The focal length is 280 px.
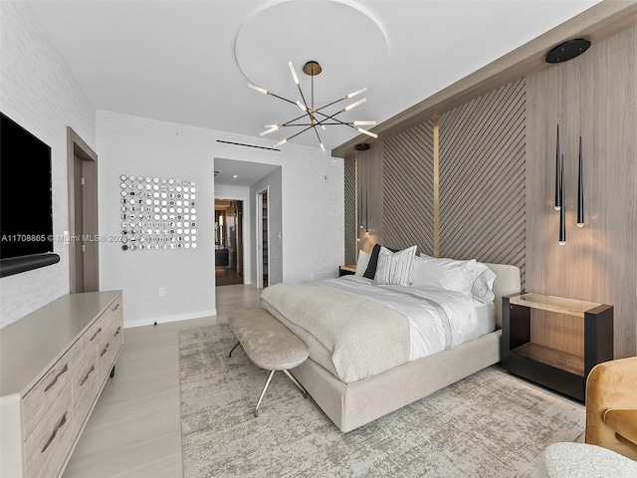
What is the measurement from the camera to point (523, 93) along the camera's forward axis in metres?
2.74

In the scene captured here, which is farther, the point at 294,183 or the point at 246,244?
the point at 246,244

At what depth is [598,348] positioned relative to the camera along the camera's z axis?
76.2 inches

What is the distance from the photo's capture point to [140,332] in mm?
3551

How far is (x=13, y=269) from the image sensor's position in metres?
1.46

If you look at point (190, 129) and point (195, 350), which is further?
point (190, 129)

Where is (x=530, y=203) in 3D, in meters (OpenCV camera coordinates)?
(2.08, -0.35, 2.71)

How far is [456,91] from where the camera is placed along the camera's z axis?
9.90ft

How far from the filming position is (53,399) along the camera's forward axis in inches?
46.8

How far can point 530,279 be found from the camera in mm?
2711

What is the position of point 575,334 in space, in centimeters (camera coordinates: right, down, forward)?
(225, 83, 241)

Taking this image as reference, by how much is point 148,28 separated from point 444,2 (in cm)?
226

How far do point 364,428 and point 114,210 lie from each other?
387 cm

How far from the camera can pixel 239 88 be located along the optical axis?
308 cm

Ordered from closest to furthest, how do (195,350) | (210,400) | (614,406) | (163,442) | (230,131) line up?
(614,406)
(163,442)
(210,400)
(195,350)
(230,131)

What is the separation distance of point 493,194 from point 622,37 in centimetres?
146

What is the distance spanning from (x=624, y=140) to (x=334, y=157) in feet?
13.1

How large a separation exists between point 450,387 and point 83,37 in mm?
4190

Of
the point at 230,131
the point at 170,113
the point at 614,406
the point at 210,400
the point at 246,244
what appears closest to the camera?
the point at 614,406

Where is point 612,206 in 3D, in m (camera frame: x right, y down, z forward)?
(2.32, -0.25, 2.17)

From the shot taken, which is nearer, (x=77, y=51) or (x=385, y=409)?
(x=385, y=409)

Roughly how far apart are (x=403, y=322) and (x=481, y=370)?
3.97ft

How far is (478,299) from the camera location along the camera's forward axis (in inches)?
108
